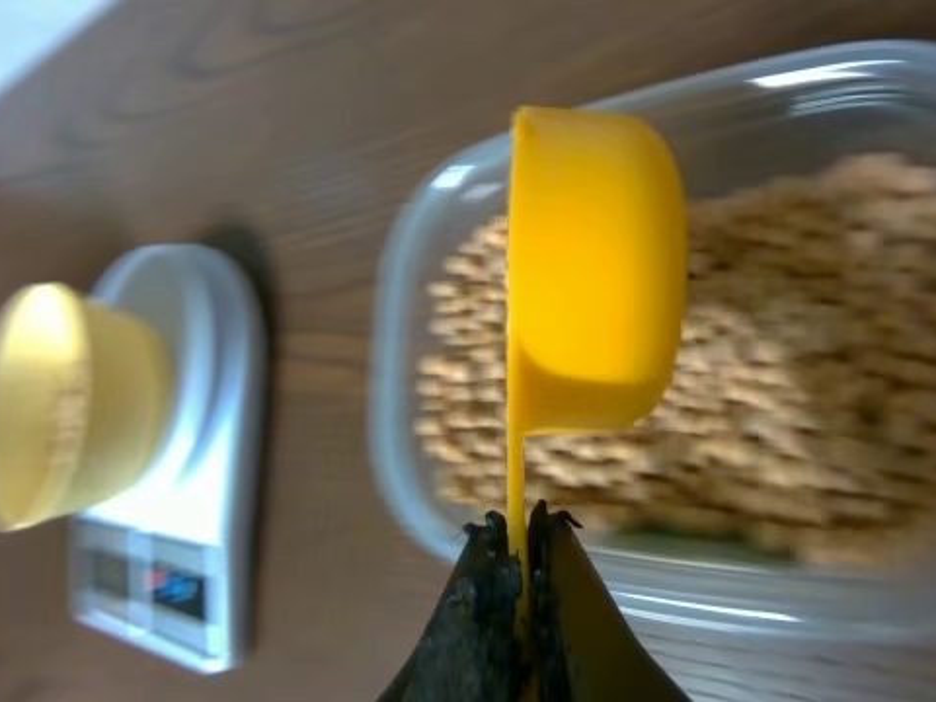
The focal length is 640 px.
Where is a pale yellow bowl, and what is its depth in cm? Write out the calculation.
Position in the image: (100, 387)
Opposite edges: (65, 513), (77, 295)
Span in pixels = √((77 − 65)² + (513 − 295)²) = 218 px
True span ≈ 10.1 cm
Distance = focal length × true span / span in pixels = 640 × 10.1 / 218 = 29.7 cm
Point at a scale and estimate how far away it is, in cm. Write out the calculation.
Position in the image: (164, 537)
Opposite edges: (154, 653), (182, 244)
Span in pixels = √((182 − 154)² + (653 − 244)²) = 410 px
True span ≈ 22.1 cm
Distance = focal length × true span / span in pixels = 640 × 22.1 / 410 = 34.5 cm
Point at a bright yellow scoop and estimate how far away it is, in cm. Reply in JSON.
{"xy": [597, 215], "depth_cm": 9.7}
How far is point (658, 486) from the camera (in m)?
0.164
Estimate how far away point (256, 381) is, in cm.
32.3
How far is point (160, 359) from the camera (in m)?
0.315
